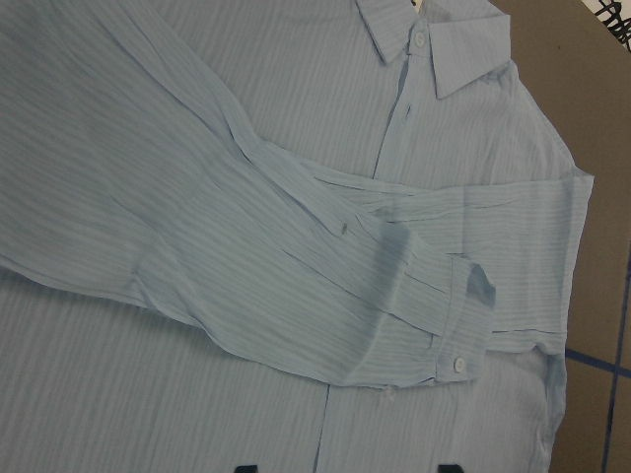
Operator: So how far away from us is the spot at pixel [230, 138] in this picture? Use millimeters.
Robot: 301
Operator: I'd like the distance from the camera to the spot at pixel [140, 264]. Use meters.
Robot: 0.264
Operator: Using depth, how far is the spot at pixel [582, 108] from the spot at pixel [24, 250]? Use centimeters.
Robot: 57.0
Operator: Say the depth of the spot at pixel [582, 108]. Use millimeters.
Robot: 532
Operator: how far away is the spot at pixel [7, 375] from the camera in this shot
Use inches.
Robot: 9.2
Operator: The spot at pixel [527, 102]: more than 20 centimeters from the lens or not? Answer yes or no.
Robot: yes
